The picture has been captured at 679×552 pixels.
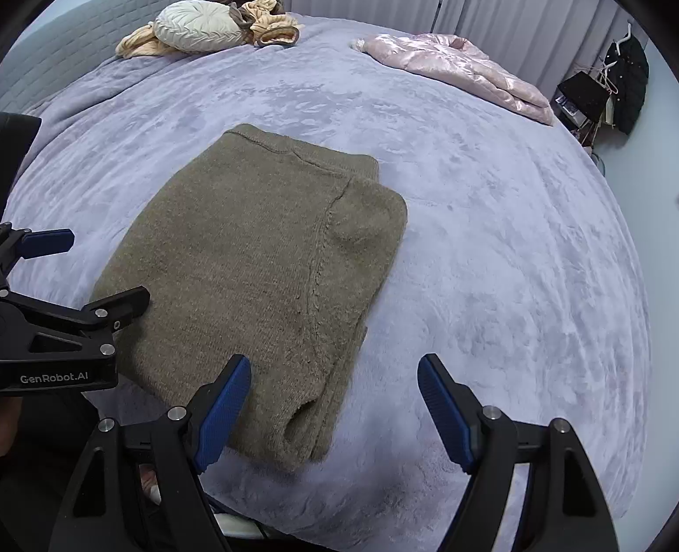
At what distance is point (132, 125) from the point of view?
32.3 cm

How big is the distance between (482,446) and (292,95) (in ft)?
1.67

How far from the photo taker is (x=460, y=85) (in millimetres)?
525

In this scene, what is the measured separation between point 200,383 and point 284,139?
0.824 ft

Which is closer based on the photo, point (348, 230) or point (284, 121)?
point (348, 230)

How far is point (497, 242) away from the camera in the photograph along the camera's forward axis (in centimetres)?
26.1

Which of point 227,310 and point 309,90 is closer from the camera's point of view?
point 227,310

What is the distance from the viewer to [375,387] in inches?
6.86

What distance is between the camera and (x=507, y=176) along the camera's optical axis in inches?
13.38

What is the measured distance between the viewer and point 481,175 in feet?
1.07

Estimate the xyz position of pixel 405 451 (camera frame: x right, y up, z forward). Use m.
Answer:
(0.047, -0.119, 0.153)

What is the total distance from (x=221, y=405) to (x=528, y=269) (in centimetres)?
30.8

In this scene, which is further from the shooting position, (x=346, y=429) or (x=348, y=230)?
(x=348, y=230)

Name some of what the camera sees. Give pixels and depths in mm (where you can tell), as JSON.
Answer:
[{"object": "lilac bedspread", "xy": [493, 251], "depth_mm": 252}, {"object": "pink shiny jacket", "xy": [463, 72]}, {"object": "round cream cushion", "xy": [195, 28]}, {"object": "brown knitted sweater", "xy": [261, 274], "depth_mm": 167}]

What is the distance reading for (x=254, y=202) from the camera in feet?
0.67

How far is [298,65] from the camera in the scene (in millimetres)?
477

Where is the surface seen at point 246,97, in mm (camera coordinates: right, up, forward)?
(-163, 322, 384)

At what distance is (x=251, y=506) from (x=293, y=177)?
270 mm
